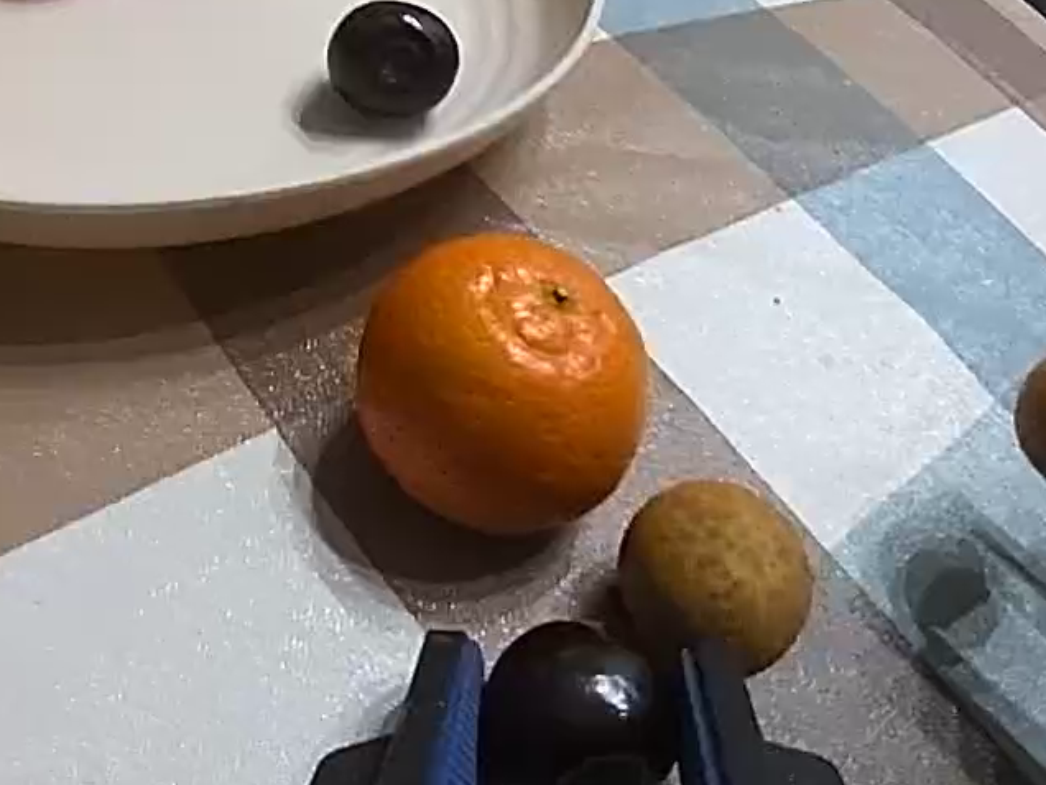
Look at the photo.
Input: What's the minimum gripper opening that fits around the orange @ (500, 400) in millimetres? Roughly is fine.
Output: 45 millimetres
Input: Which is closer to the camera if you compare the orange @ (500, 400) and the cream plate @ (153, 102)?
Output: the orange
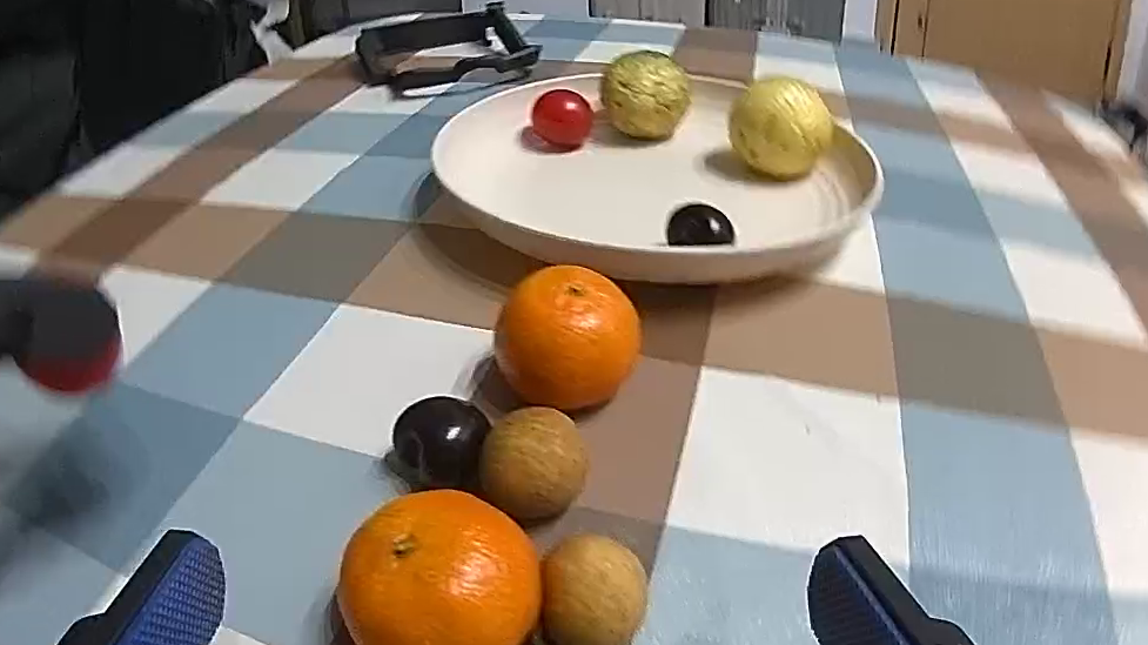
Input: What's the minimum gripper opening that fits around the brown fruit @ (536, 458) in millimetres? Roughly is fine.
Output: 27 millimetres
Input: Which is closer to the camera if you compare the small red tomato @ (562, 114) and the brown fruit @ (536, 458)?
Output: the brown fruit
